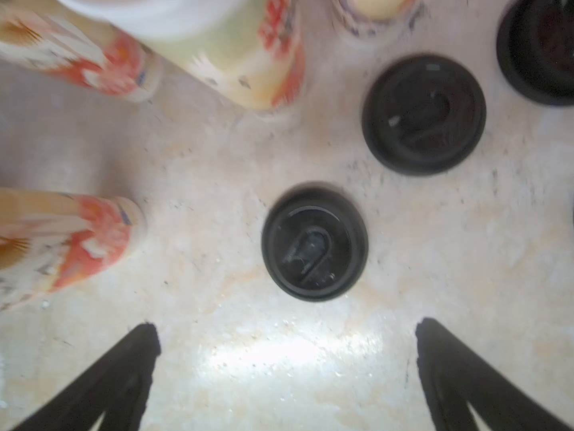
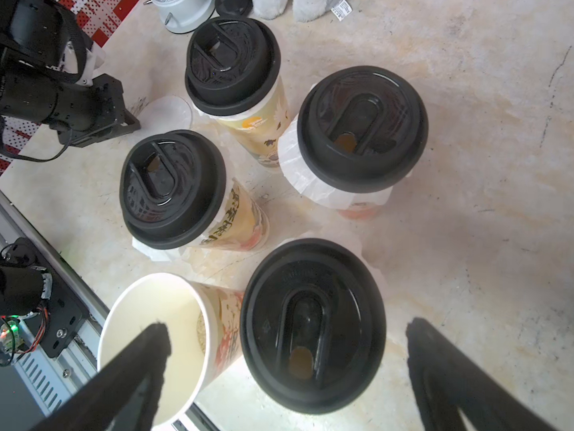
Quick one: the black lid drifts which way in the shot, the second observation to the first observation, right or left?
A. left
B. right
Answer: B.
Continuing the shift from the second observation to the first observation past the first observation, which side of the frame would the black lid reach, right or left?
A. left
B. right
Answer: B.
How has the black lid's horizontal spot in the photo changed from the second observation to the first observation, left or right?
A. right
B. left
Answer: A.
